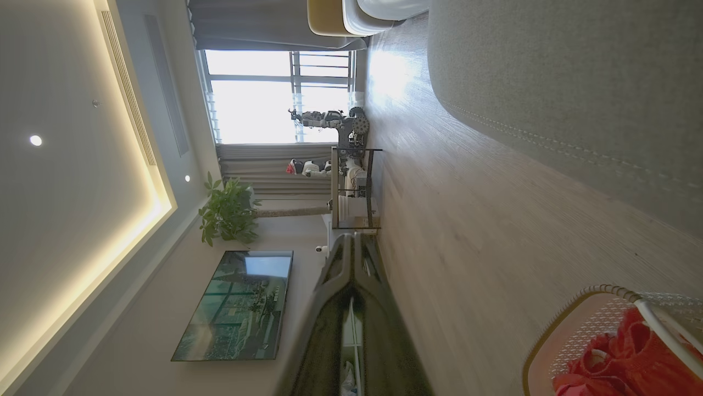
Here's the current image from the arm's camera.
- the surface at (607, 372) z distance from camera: 38cm.
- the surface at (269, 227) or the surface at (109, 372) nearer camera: The surface at (109, 372).
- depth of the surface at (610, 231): 45cm.
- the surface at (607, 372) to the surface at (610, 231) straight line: 22cm.
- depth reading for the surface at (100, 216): 267cm.
